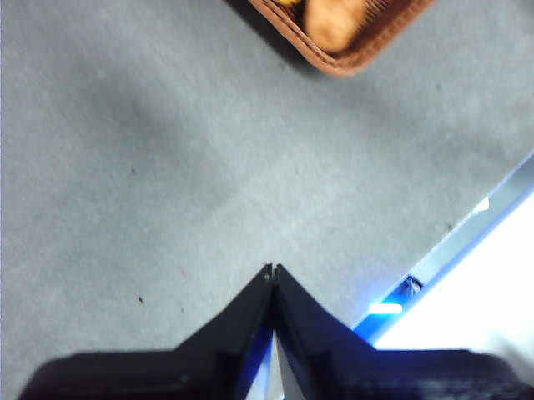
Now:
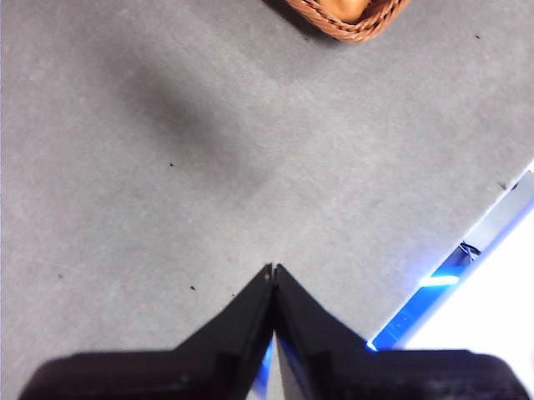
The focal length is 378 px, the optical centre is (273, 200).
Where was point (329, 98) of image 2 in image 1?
[299, 125]
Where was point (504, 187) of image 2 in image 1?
[450, 228]
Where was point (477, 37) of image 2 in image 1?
[438, 87]
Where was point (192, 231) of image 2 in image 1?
[147, 241]
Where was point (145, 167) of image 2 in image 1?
[105, 170]
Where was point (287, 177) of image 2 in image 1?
[250, 197]
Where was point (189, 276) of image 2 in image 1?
[138, 287]
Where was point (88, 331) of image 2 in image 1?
[21, 337]
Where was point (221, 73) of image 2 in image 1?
[195, 87]
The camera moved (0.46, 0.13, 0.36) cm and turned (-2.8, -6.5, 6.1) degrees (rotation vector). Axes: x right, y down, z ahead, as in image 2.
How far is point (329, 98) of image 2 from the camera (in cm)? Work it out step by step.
Same point in image 1: (299, 125)
Lens distortion: small
Without the rotation = (299, 125) rotated by (2.8, 6.5, -6.1) degrees = (334, 100)
Disparity in x = 334 - 329 = 5 px, too small to triangulate
Depth by eye: about 39.3 cm
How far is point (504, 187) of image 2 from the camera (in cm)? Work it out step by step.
Same point in image 1: (450, 228)
Lens distortion: small
Without the rotation = (450, 228) rotated by (2.8, 6.5, -6.1) degrees = (506, 188)
Disparity in x = 506 - 504 = 2 px, too small to triangulate
Depth by eye: about 38.0 cm
